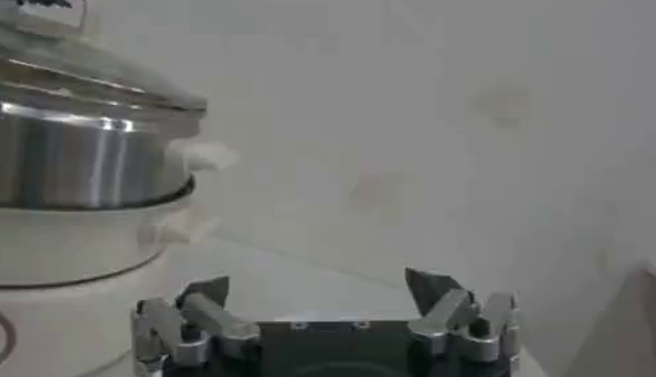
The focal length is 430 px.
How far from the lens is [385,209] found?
69.5 centimetres

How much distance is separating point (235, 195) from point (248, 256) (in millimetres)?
103

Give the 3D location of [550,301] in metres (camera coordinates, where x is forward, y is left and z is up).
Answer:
(0.724, -0.358, -0.183)

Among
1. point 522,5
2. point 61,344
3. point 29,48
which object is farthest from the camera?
point 522,5

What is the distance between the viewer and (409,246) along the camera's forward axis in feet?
2.321

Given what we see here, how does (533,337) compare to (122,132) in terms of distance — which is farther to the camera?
(533,337)

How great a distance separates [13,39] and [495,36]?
591mm

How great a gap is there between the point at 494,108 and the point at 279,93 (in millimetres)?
323

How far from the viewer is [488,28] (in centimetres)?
63.2

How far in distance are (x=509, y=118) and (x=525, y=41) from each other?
0.111 m

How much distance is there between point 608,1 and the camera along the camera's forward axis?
24.36 inches

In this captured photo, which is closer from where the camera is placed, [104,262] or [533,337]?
[104,262]

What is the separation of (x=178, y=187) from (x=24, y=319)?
0.140 m

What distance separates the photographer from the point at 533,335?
738 millimetres

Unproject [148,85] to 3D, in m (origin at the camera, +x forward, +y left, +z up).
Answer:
(0.306, 0.132, 0.075)

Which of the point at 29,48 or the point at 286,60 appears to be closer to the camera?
the point at 29,48

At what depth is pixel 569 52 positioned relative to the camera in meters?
0.635

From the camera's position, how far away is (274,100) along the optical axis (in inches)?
26.08

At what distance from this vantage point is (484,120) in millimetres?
660

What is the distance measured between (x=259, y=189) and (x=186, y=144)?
1.182ft

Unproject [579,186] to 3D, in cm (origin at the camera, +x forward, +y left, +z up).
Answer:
(67.8, -38.0, 0.3)

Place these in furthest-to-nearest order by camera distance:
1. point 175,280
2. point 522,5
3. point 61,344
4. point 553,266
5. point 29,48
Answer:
point 553,266
point 522,5
point 175,280
point 61,344
point 29,48

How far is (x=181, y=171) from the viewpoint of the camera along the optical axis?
34.0 centimetres
